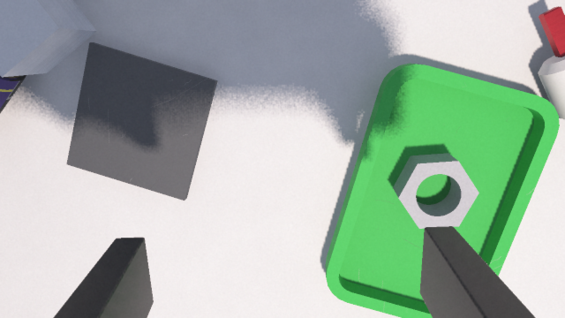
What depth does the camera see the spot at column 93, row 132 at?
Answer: It's 0.191 meters away.
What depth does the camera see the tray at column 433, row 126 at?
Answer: It's 0.182 meters away.
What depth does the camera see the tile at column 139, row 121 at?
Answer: It's 0.189 meters away.
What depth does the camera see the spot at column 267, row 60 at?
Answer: It's 0.184 meters away.
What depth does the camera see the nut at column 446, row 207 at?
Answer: It's 0.181 meters away.
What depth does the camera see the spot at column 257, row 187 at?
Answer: It's 0.196 meters away.
